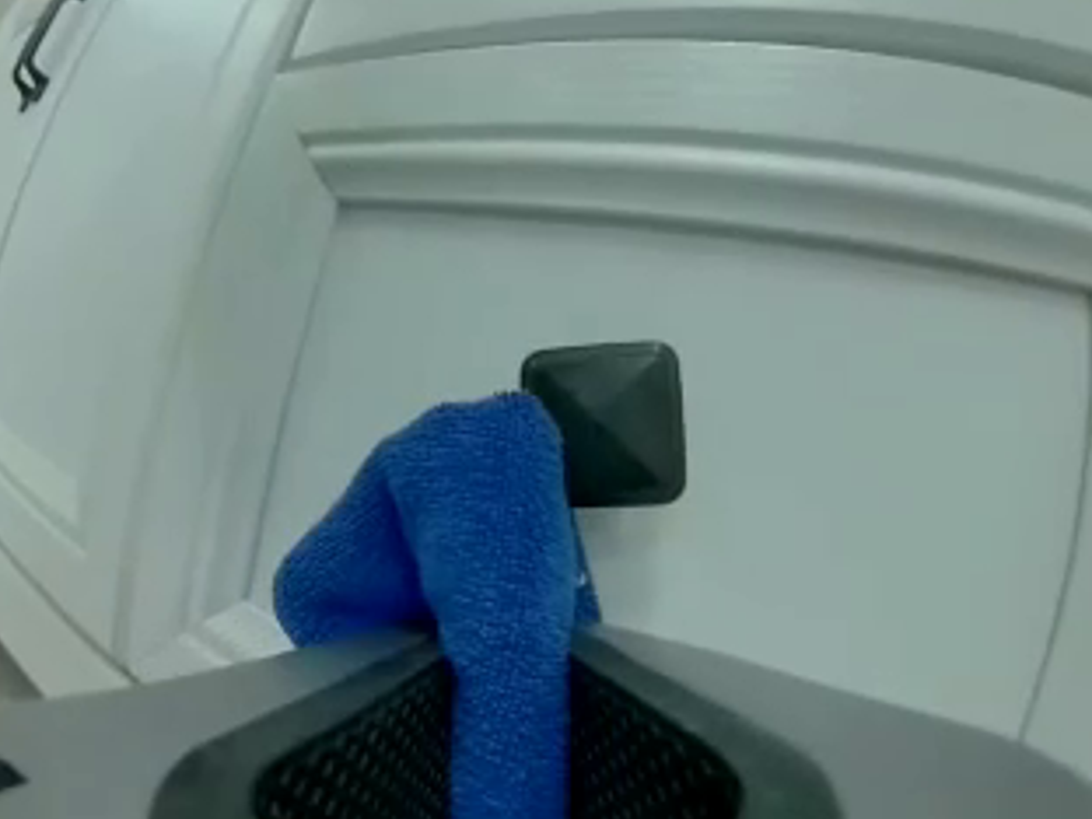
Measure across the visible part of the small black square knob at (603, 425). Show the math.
True size ≈ 3.0 cm
Endpoints: (597, 344), (610, 508)
Size in pixels = √((610 − 597)² + (508 − 344)²) = 165 px
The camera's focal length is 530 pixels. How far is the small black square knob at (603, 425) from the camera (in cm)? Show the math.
Depth = focal length × true size / size in pixels = 530 × 3.0 / 165 = 9.6 cm
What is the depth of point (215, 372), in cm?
15.2
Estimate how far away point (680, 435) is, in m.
0.092
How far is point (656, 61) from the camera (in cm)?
11.9
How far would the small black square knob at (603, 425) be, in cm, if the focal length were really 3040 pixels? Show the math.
Depth = focal length × true size / size in pixels = 3040 × 3.0 / 165 = 55.3 cm
